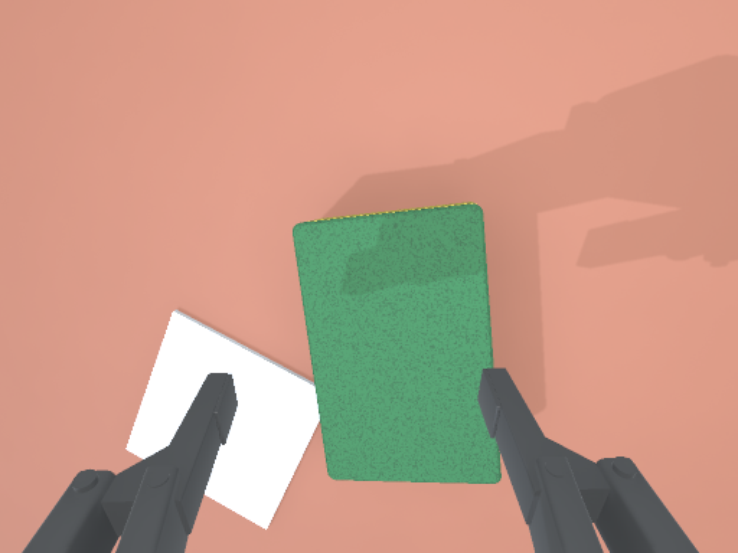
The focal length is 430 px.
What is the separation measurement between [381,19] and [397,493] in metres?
0.209

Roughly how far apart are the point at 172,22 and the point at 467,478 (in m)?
0.224

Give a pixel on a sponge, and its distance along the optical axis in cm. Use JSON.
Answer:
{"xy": [399, 343], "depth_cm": 15.9}

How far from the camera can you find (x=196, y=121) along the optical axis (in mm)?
190

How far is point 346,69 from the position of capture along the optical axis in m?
0.173

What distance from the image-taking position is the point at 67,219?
21.3 cm

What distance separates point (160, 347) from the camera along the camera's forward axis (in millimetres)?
214

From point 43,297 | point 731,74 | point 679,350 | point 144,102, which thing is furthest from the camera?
point 43,297

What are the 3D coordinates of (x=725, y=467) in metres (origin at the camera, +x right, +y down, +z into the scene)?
(0.145, 0.078, 0.175)

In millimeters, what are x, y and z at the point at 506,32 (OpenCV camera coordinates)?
(51, -91, 160)

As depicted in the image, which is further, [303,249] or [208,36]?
[208,36]

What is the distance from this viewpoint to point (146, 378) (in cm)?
22.2

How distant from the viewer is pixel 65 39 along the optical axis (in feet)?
0.639

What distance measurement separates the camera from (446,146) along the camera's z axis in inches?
6.76

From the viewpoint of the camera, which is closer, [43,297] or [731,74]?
[731,74]

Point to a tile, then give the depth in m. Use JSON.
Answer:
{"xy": [258, 424], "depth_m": 0.211}

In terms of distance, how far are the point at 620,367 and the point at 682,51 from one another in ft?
0.391

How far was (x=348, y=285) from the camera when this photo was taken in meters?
0.158

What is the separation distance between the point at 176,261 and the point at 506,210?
15.3 centimetres
